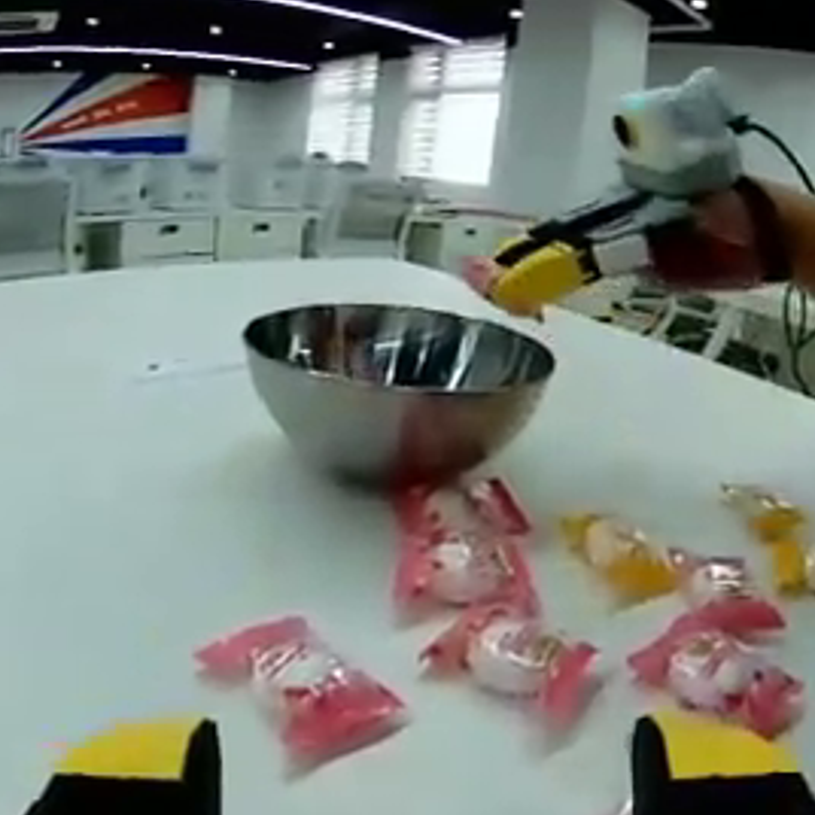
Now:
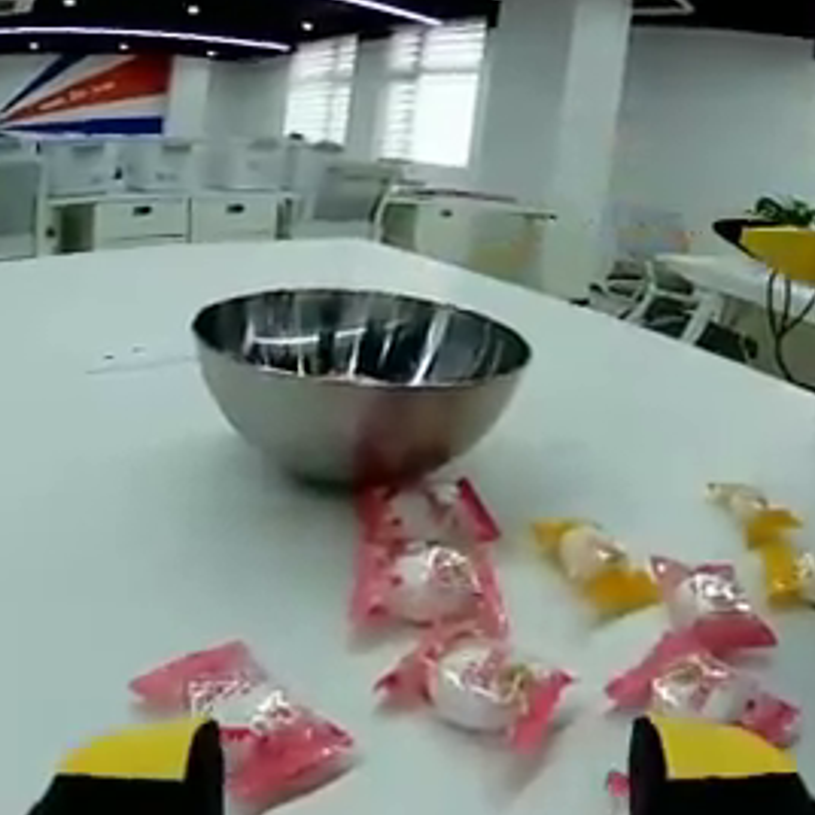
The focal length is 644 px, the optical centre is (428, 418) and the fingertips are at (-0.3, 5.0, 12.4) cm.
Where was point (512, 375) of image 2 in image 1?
[539, 383]
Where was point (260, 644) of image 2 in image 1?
[316, 618]
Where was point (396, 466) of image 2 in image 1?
[435, 465]
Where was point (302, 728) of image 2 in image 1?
[357, 690]
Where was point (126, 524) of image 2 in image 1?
[180, 517]
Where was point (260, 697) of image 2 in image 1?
[317, 663]
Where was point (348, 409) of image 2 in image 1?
[389, 412]
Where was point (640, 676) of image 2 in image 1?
[658, 651]
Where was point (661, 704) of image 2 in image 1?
[677, 675]
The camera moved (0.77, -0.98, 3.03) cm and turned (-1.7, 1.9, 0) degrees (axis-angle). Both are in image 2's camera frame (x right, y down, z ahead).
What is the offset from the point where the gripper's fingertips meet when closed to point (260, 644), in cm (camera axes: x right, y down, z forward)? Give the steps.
In image 1: (316, 618)
Lens distortion: too large to triangulate
Depth ≈ 24.8 cm
Right of the camera ≈ -7.0 cm
Down from the camera ≈ 9.3 cm
From the fingertips = (right, down, depth) - fingertips = (-7.0, 9.3, 24.8) - (-0.3, 5.0, 12.4) = (-6.7, 4.3, 12.4) cm
Is that point where the fingertips would close? no
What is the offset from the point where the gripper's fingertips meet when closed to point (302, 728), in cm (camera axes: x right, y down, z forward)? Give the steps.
In image 1: (357, 690)
Lens distortion: too large to triangulate
Depth ≈ 19.5 cm
Right of the camera ≈ -4.2 cm
Down from the camera ≈ 10.4 cm
From the fingertips = (right, down, depth) - fingertips = (-4.2, 10.4, 19.5) - (-0.3, 5.0, 12.4) = (-3.9, 5.4, 7.1) cm
Is that point where the fingertips would close? no
